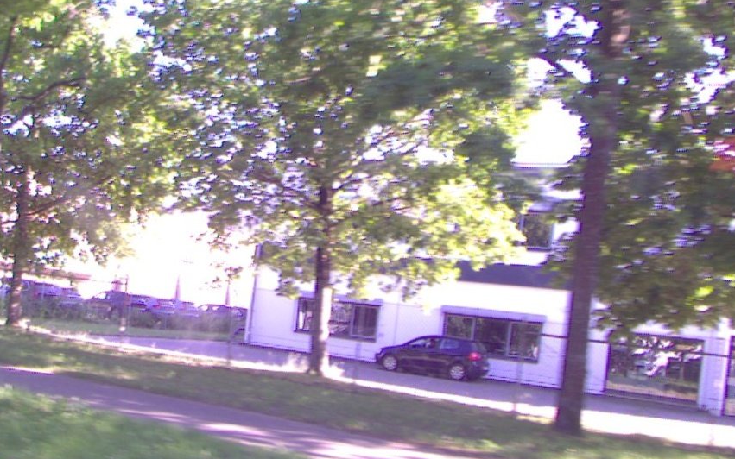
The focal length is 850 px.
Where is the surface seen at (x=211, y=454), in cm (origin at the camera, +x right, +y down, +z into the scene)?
(-139, 192, 733)

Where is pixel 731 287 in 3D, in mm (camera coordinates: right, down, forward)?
(6121, 988, 15016)

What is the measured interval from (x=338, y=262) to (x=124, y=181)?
7.43 meters

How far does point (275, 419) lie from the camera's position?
34.8 ft

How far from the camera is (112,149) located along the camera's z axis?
23.3 m

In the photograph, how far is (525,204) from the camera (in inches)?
276

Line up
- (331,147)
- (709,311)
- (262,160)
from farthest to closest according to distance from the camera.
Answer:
(262,160), (709,311), (331,147)

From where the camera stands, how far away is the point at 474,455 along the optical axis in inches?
376

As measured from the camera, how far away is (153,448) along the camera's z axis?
7431mm

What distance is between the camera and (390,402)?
47.1 ft

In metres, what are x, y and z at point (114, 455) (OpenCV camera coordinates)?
(-2.12, 1.81, 6.82)

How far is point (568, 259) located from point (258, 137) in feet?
19.2

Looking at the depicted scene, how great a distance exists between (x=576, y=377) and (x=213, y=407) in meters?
4.84

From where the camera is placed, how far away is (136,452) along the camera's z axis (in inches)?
275

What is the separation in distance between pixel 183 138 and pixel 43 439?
12.8 metres

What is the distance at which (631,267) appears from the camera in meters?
13.7

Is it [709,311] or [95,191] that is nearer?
[709,311]

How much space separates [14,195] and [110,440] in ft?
56.0

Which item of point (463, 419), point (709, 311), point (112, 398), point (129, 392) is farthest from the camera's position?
point (709, 311)

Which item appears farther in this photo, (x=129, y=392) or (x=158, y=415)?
(x=129, y=392)

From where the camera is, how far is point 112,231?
77.1 feet

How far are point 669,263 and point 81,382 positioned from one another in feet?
32.1

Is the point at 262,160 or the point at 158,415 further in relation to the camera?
the point at 262,160
